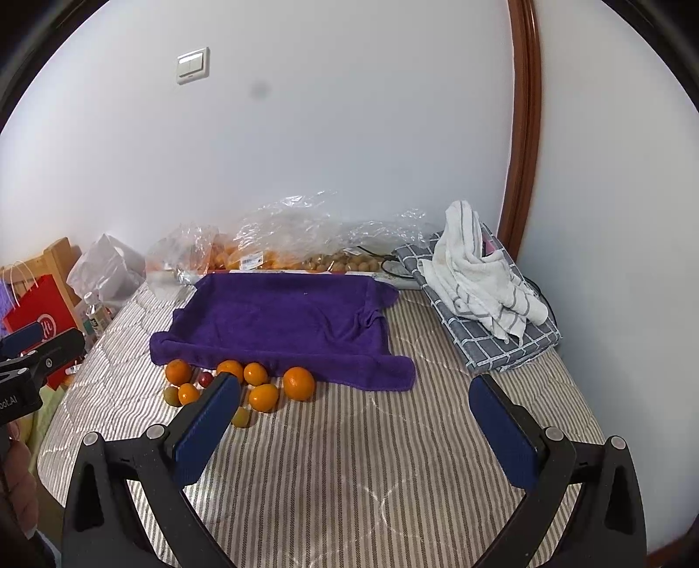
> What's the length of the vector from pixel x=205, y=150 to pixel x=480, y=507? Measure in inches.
around 31.8 inches
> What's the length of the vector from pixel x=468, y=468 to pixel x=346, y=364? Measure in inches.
around 7.8 inches
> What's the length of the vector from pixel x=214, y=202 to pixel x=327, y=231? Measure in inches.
around 12.0 inches
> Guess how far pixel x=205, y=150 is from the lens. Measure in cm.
around 49.9 centimeters
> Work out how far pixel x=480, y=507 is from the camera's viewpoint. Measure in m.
around 0.196 meters
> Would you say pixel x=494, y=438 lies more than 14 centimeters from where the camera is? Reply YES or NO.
NO
